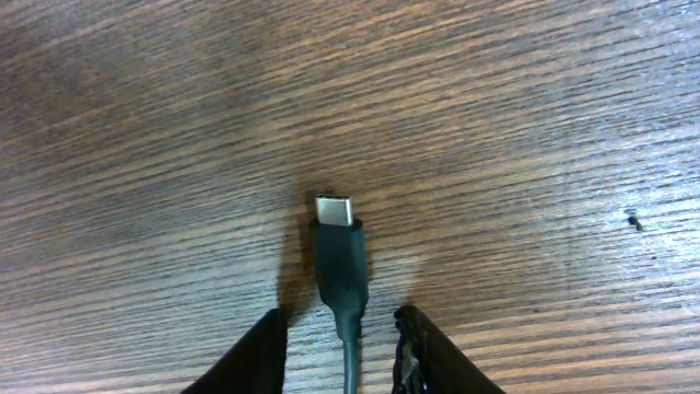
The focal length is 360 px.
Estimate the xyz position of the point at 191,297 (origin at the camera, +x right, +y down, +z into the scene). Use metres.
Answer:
(-0.044, 0.029, 0.101)

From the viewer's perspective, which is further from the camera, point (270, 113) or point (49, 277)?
point (49, 277)

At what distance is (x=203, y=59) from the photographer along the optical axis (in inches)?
2.89

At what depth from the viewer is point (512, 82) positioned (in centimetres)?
6.9

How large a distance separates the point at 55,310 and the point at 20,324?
17 mm

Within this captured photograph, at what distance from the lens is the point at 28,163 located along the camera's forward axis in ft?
0.289

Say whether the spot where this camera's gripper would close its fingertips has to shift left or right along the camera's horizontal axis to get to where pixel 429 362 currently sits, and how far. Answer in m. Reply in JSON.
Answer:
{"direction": "right", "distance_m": 0.016}

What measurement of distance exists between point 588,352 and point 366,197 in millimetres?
74

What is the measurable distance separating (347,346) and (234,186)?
0.052 metres

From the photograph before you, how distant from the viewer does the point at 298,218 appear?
0.284ft

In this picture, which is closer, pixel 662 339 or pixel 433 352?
pixel 433 352

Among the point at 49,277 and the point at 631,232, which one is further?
the point at 49,277

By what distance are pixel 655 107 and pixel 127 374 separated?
0.162 metres

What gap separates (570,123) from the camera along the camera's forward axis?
71 mm

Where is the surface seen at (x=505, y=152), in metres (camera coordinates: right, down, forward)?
(0.034, -0.009, 0.075)

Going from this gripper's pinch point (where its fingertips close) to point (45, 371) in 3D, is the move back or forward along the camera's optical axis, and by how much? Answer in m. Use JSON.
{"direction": "forward", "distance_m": 0.028}

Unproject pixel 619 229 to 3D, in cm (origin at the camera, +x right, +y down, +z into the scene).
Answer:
(6.1, 0.7, 7.9)

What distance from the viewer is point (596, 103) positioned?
69 millimetres

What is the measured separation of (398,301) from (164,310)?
0.225 ft

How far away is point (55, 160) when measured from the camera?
0.087m

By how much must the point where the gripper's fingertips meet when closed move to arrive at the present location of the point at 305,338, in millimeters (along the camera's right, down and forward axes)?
(-12, 7, 8)

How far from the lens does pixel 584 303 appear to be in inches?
3.46

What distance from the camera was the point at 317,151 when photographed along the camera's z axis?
79mm

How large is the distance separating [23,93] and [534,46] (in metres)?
0.110

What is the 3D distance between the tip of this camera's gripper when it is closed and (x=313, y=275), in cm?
1.7
